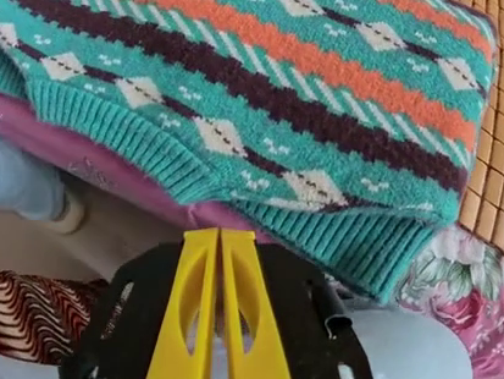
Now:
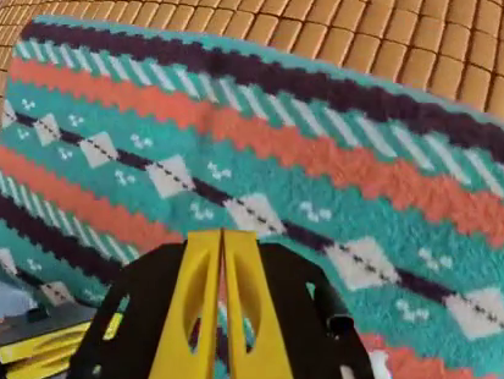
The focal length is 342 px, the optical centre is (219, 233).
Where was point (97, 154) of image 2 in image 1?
out of view
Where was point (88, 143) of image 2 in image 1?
out of view
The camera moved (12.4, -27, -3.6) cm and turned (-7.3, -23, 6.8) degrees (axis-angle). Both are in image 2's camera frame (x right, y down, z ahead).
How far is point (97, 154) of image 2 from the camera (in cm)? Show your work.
Same point in image 1: out of view, so can't triangulate
Depth by eye ≈ 32.3 cm
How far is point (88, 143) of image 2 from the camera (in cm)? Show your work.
Same point in image 1: out of view, so can't triangulate
Depth by eye ≈ 32.7 cm
